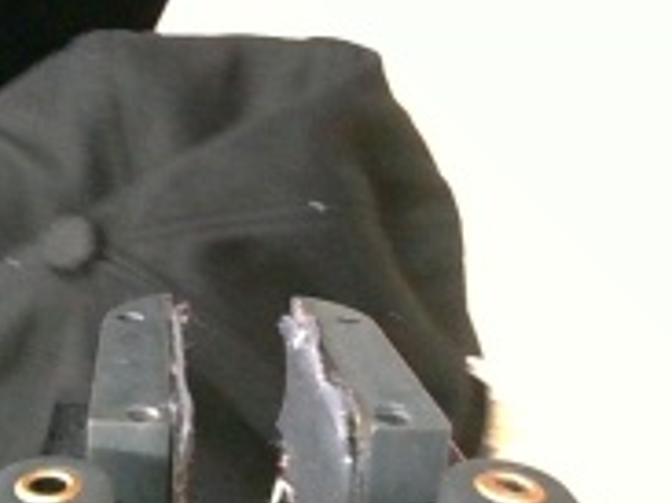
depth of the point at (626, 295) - 400 mm.
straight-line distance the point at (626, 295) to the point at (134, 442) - 356 mm.
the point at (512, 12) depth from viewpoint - 510 mm.
